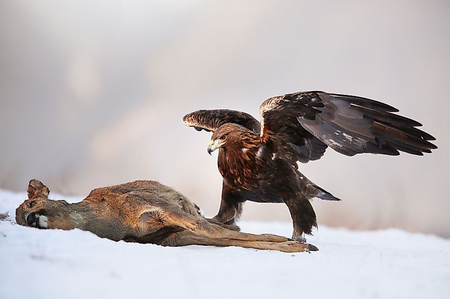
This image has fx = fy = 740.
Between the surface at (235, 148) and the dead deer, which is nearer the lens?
The dead deer
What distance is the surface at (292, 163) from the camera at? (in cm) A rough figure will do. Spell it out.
Two hundred ninety-six centimetres
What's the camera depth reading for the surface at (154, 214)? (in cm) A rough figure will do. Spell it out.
Two hundred fifty-one centimetres
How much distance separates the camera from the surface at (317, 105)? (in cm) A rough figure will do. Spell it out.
Two hundred seventy-three centimetres
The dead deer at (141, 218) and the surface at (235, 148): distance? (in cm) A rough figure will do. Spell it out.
Fifty-eight centimetres
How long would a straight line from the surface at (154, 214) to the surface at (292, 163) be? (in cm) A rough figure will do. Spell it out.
Sixty-nine centimetres
